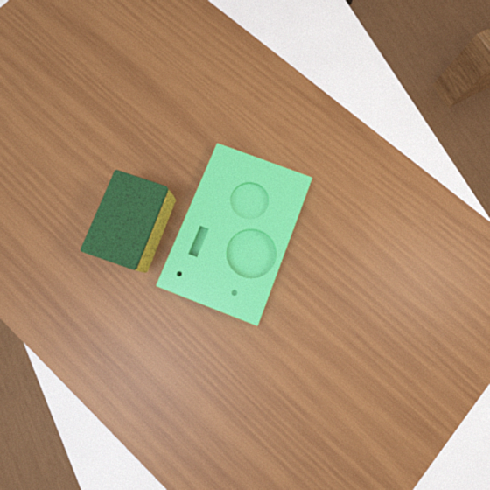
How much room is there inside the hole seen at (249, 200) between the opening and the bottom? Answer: 0.2 inches.
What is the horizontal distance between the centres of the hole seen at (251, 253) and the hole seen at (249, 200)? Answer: 2.2 inches.
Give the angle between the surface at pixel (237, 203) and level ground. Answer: 0 degrees.
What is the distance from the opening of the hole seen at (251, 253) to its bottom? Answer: 0.3 inches.
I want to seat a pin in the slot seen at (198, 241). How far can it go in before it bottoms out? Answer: 0.5 inches.
